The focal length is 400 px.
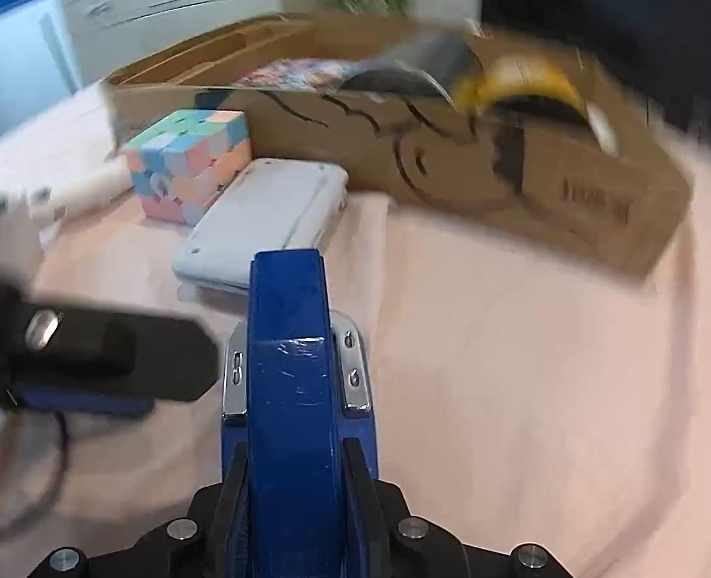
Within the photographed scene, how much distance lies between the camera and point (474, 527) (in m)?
0.13

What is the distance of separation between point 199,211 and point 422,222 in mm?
135

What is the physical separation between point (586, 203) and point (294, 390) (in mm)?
206

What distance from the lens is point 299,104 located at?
0.737 feet

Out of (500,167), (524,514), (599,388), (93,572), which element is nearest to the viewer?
(93,572)

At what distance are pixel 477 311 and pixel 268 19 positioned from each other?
0.48m

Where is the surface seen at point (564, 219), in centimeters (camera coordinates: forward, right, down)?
(22.3, 13.1, -4.7)

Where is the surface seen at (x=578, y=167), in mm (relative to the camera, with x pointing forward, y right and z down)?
(198, 130, -73)

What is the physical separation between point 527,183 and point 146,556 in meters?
0.24

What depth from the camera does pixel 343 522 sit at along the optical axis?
9.0 centimetres

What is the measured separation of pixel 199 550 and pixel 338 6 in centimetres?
119.3

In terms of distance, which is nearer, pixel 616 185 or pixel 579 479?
pixel 579 479

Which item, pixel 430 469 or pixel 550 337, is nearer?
pixel 430 469

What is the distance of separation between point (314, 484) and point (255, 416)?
0.03 m

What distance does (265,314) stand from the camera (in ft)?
0.40

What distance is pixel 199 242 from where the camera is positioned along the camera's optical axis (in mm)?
183

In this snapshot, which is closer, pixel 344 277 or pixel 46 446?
pixel 46 446

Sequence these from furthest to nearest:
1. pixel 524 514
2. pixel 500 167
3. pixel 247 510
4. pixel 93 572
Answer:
1. pixel 500 167
2. pixel 524 514
3. pixel 247 510
4. pixel 93 572

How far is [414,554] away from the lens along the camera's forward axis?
67mm

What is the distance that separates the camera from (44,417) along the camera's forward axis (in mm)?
145

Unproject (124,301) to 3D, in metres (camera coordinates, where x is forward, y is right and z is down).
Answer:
(0.196, -0.128, 0.004)

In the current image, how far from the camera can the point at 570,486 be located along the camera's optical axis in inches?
5.47

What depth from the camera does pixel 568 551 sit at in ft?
0.39
